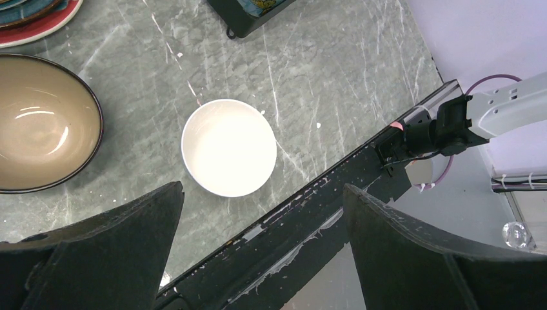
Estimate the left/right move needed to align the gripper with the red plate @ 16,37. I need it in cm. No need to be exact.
Approximately 25 cm to the left.
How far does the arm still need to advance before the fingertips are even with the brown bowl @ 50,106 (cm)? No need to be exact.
14 cm forward.
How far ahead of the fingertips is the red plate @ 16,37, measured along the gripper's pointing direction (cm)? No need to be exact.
About 18 cm.
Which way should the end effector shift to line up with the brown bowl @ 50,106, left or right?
For the brown bowl @ 50,106, it's left.
